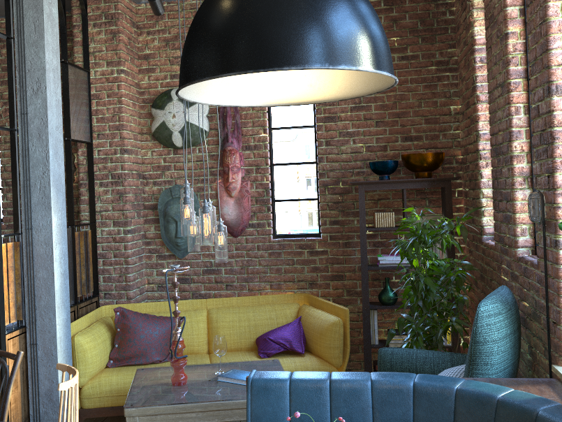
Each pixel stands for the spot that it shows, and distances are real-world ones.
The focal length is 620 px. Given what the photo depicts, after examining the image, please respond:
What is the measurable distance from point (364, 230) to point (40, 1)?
279 centimetres

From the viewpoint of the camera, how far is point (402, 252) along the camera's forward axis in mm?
3983

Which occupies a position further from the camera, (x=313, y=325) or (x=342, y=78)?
(x=313, y=325)

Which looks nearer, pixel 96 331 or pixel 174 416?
pixel 174 416

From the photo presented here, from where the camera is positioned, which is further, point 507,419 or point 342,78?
point 507,419

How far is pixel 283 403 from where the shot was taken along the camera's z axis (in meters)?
2.62

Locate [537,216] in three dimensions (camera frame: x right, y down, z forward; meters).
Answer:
(1.15, 0.02, 2.82)

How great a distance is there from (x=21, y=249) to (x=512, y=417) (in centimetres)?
300

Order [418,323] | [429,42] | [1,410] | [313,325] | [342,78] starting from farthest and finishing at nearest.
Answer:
[429,42]
[313,325]
[418,323]
[1,410]
[342,78]

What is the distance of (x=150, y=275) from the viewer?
5347 millimetres

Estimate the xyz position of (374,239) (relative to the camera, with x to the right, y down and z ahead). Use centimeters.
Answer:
(76, 24, 511)

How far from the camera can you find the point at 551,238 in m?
2.75

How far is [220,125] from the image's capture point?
5.15 meters

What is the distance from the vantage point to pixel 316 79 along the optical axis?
171 centimetres

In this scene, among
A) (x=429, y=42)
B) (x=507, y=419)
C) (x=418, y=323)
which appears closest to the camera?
(x=507, y=419)

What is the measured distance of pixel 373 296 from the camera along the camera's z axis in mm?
5127

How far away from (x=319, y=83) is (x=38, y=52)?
276 centimetres

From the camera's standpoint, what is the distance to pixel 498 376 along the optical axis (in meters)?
2.79

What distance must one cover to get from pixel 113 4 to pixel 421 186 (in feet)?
9.44

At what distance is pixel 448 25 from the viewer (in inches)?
196

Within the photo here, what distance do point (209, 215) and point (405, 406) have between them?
1.59m

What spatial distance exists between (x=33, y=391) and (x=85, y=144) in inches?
80.3

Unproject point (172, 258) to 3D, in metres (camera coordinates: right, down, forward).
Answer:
(-0.95, 0.41, 5.32)
